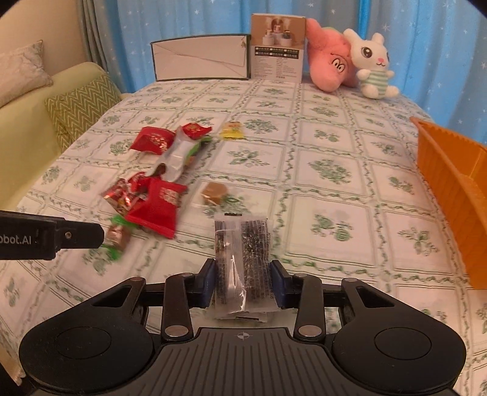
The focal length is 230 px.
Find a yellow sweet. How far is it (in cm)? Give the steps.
Location: (232, 129)
Edge pixels: (221, 130), (242, 130)
Size in pixels = 242 - 221 = 21 px
Physical size ≈ 2.9 cm
Depth = focal length * physical size / size in pixels = 230 * 2.9 / 21 = 31.8 cm
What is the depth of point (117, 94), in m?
1.017
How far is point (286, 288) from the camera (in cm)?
9.4
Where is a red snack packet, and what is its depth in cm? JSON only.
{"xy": [158, 210], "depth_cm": 19.3}
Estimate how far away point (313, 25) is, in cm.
39.5
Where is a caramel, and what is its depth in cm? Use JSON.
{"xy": [212, 192], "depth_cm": 21.4}
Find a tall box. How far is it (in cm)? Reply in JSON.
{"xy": [278, 49], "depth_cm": 45.2}
